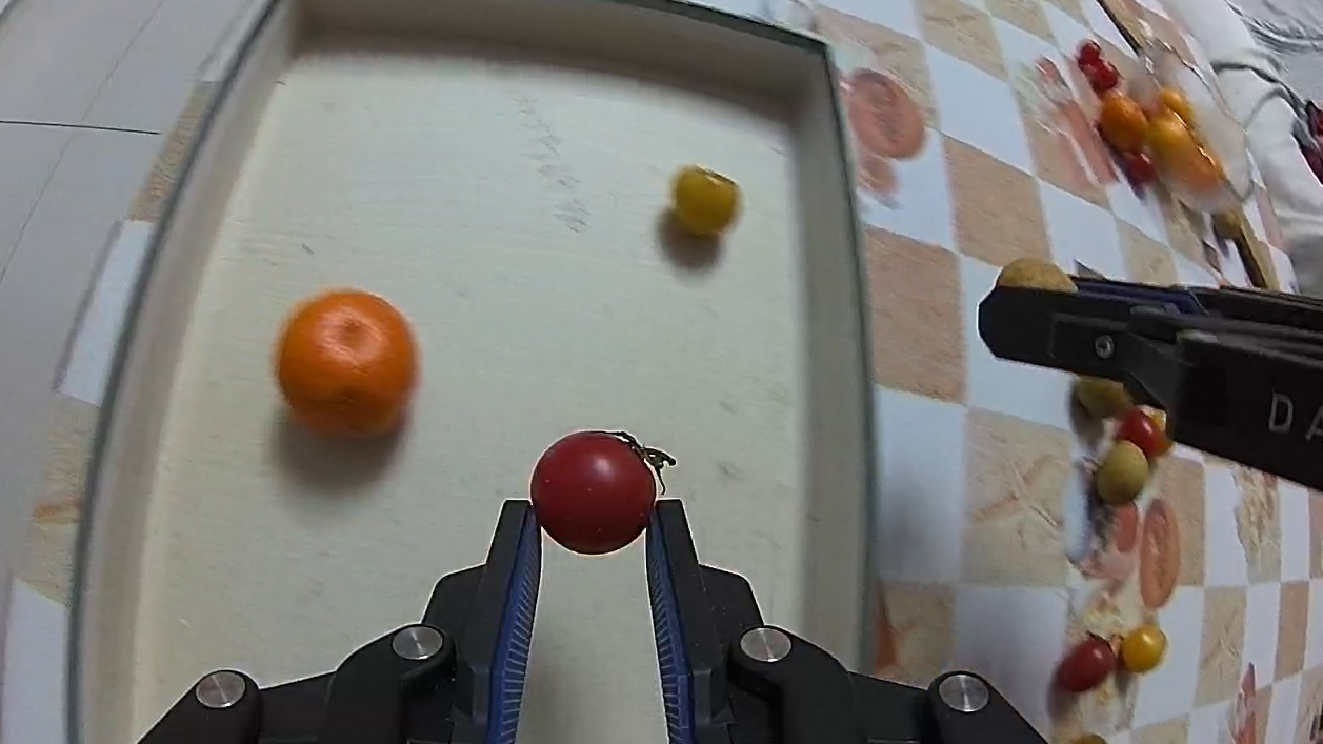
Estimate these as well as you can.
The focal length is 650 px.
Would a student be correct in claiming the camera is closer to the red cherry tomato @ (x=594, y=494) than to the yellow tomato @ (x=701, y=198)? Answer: yes
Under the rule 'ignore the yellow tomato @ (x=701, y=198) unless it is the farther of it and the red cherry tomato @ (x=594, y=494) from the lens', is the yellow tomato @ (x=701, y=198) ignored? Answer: no
